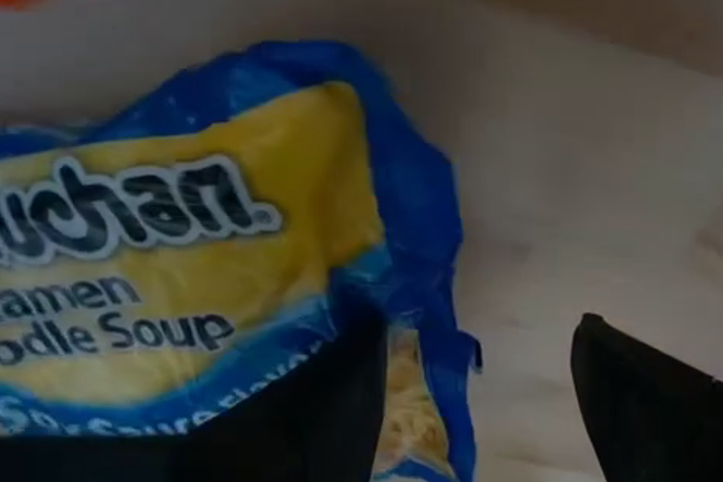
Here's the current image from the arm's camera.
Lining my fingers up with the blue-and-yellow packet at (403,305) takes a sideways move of 1.7 centimeters to the left.
